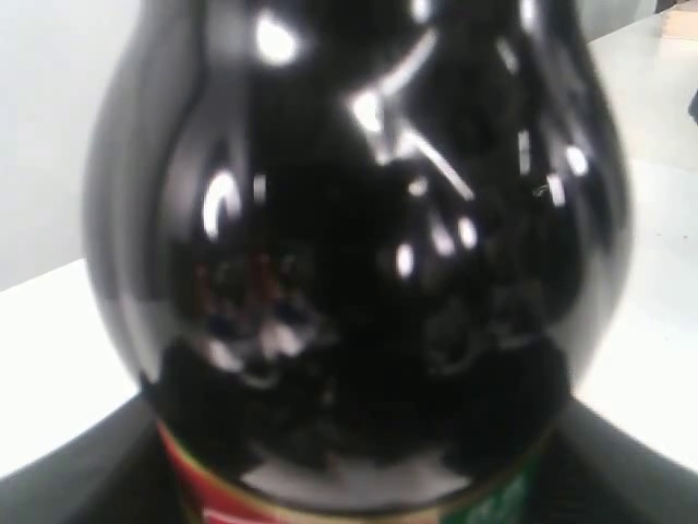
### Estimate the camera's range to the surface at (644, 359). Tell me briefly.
The depth at the surface at (644, 359) is 32.3cm.

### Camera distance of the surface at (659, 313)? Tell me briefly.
From the lens, the surface at (659, 313) is about 36.1cm away.

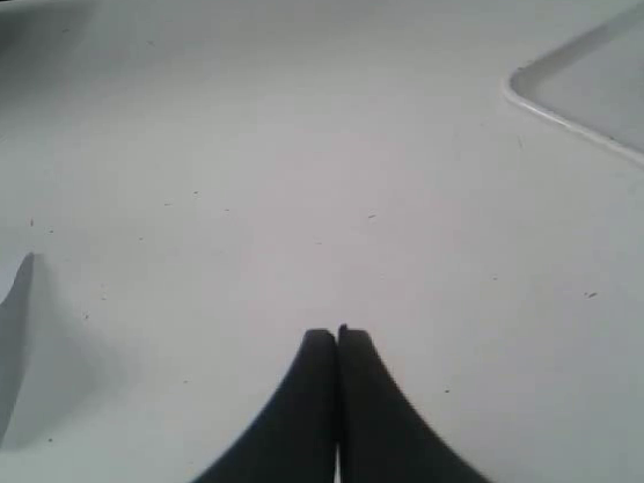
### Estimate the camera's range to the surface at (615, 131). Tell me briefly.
The depth at the surface at (615, 131) is 38.0cm.

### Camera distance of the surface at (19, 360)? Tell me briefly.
From the lens, the surface at (19, 360) is about 28.9cm away.

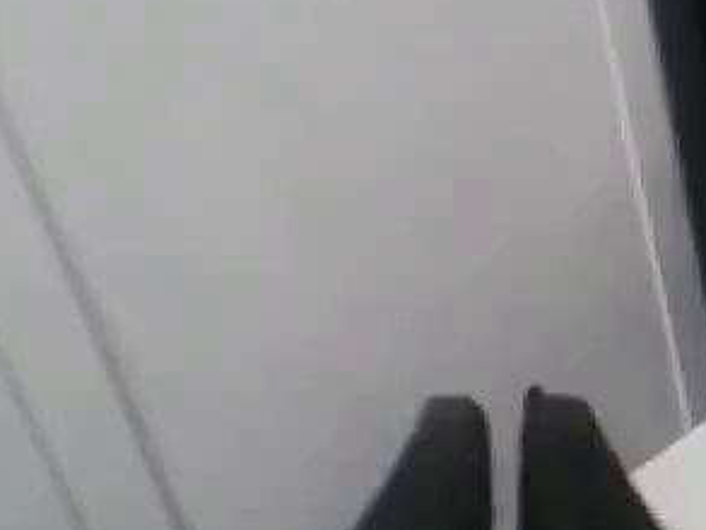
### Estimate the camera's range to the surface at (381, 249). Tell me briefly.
The depth at the surface at (381, 249) is 105.5cm.

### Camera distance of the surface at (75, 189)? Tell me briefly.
From the lens, the surface at (75, 189) is about 91.9cm away.

